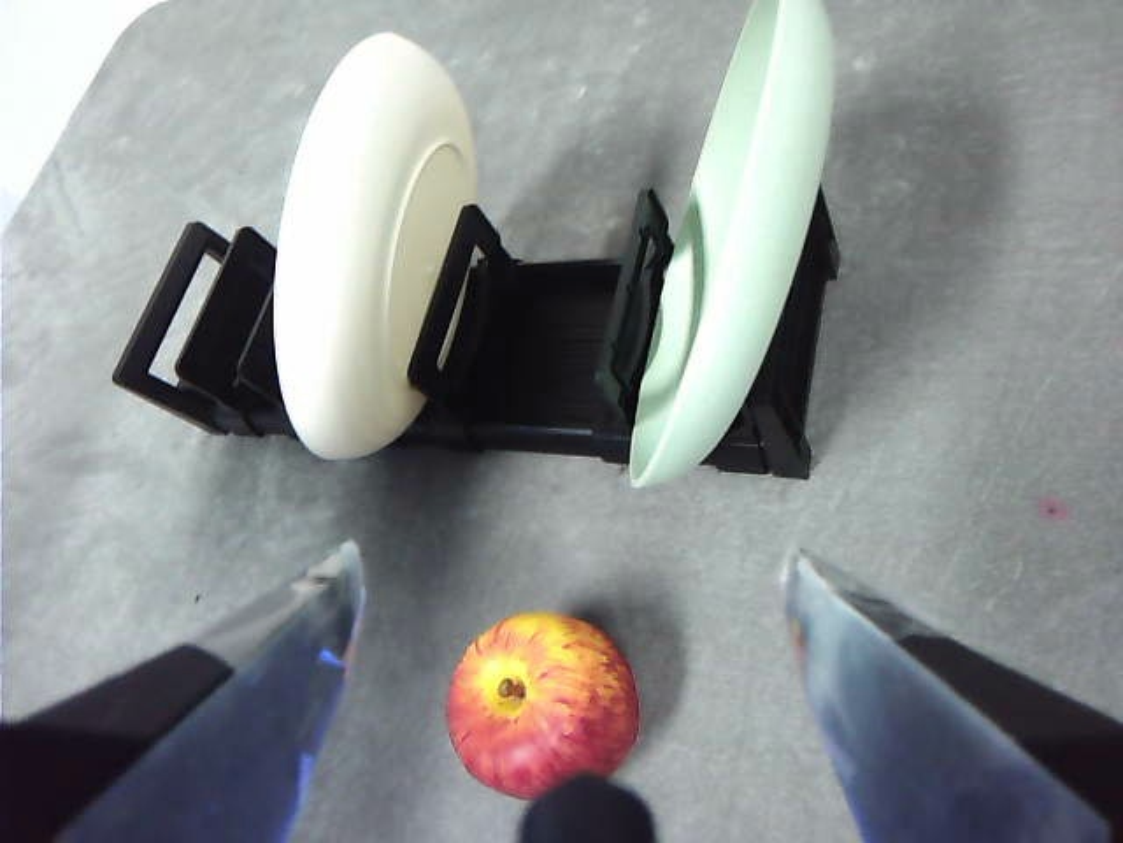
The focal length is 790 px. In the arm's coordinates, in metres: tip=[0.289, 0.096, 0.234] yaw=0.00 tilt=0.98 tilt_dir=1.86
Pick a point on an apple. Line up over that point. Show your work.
Apple: pixel (544, 701)
Going straight down, the gripper lands at: (790, 767)
Error right in the image ≈ -0.077 m
Error up in the image ≈ 0.017 m
Image right, in the arm's axes = (cos(yaw), sin(yaw)) = (cos(0.00), sin(0.00)) = (1.000, 0.000)
Image up, in the arm's axes = (-sin(yaw), cos(yaw)) = (0.000, 1.000)
Move = error right · image right + error up · image up = -0.077 · (1.000, 0.000) + 0.017 · (0.000, 1.000) = (-0.077, 0.017) m
Target = tip + move = (0.289, 0.096) + (-0.077, 0.017) = (0.212, 0.113) m
Distance to move = √((-0.077)² + 0.017²) = 0.079 m
Lined up to begin with (within 0.02 m)? 0.079 ≥ 0.02, so no
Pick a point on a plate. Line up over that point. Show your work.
Plate: pixel (383, 167)
Going straight down, the gripper lands at: (790, 767)
Error right in the image ≈ -0.101 m
Error up in the image ≈ 0.194 m
Image right, in the arm's axes = (cos(yaw), sin(yaw)) = (cos(0.00), sin(0.00)) = (1.000, 0.000)
Image up, in the arm's axes = (-sin(yaw), cos(yaw)) = (0.000, 1.000)
Move = error right · image right + error up · image up = -0.101 · (1.000, 0.000) + 0.194 · (0.000, 1.000) = (-0.101, 0.194) m
Target = tip + move = (0.289, 0.096) + (-0.101, 0.194) = (0.188, 0.290) m
Distance to move = √((-0.101)² + 0.194²) = 0.219 m
Lined up to begin with (within 0.02 m)? 0.219 ≥ 0.02, so no
